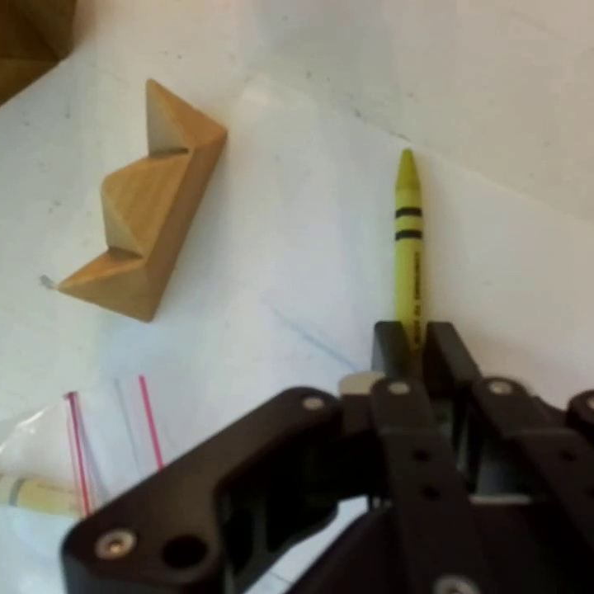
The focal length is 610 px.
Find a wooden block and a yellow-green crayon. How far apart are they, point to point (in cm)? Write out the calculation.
Wooden block: at (152, 192), depth: about 16.6 cm
Yellow-green crayon: at (408, 184), depth: about 17.6 cm
Difference across the image: about 7.2 cm
Depth difference = 17.6 - 16.6 = 1.0 cm
Straight-line distance = sqrt(difference across the image^2 + depth difference^2) = sqrt(7.2^2 + 1.0^2) = 7.3 cm
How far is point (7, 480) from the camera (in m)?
0.18
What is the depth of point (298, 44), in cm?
19.0
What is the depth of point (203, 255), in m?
0.18
